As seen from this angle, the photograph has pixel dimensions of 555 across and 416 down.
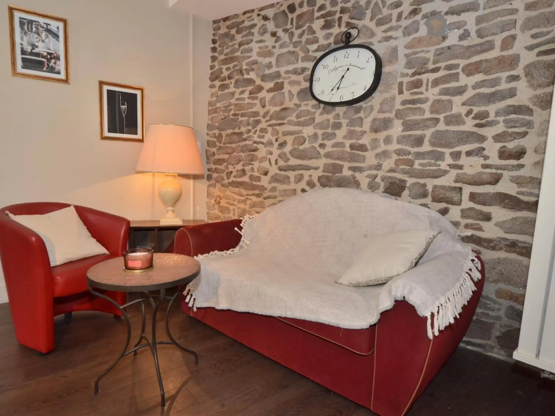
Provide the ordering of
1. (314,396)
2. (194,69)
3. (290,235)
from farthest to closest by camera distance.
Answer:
(194,69) > (290,235) > (314,396)

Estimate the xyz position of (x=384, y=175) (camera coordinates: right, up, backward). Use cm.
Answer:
(76, 23, -261)

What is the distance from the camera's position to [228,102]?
12.1 ft

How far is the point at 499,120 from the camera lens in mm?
2137

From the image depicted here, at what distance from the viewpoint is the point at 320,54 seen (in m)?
2.93

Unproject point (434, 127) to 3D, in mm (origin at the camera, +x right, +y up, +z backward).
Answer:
(1013, 522, -2375)

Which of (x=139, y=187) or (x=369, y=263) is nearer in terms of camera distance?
(x=369, y=263)

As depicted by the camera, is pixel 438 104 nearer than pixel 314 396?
No

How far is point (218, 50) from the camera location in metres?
3.74

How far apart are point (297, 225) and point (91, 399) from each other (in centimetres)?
161

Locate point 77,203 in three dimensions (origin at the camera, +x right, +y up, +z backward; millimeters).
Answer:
(-1741, 35, -3106)

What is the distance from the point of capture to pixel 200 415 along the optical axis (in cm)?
162

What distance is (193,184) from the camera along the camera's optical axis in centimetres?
383

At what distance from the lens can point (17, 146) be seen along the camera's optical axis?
2.76 meters

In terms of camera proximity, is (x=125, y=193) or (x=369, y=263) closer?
(x=369, y=263)

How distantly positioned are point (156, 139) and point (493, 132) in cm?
248

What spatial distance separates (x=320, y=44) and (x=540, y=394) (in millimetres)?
2666

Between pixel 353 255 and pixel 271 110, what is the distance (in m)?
1.63

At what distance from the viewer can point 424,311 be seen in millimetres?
1421

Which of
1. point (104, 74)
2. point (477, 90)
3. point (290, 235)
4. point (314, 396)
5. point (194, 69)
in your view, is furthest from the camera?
point (194, 69)

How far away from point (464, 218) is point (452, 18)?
124cm

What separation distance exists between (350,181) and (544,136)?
3.93 ft

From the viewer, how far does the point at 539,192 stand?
78.8 inches
